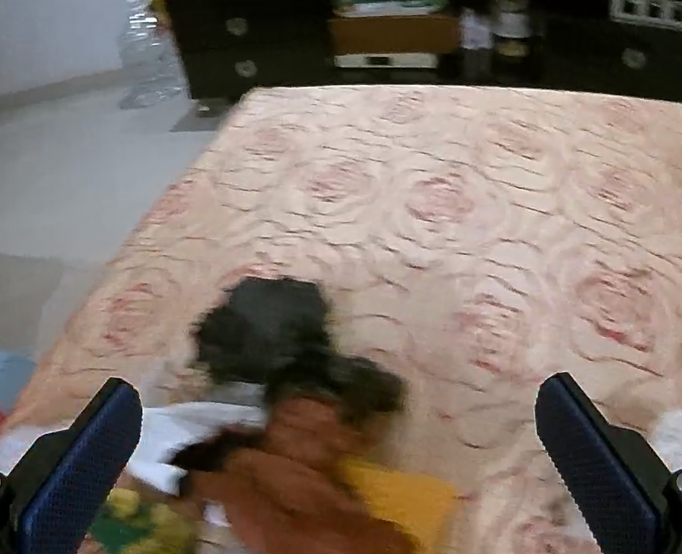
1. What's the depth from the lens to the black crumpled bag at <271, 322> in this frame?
That's 26.4 centimetres.
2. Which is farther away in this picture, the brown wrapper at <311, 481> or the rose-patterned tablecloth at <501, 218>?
The rose-patterned tablecloth is more distant.
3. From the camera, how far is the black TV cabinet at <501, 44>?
Depth: 131.7 centimetres.
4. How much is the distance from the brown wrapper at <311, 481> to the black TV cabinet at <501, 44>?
Around 148.1 centimetres, point to point.
